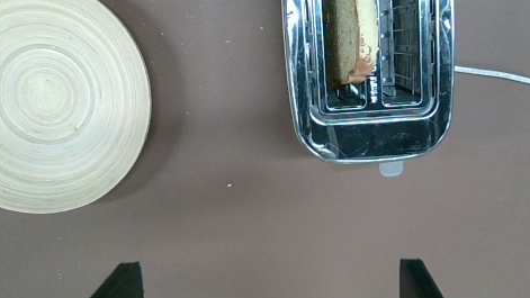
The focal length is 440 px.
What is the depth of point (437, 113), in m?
0.402
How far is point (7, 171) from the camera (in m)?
0.581
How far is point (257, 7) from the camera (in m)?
0.564
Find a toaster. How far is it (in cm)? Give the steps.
Location: (392, 118)
Opposite edges: (284, 29), (452, 26)
Apparent span = sqrt((452 - 284)**2 + (29 - 26)**2) = 168 px
Physical span ~ 15.1 cm
Depth = focal length * physical span / apparent span = 440 * 15.1 / 168 = 39.5 cm
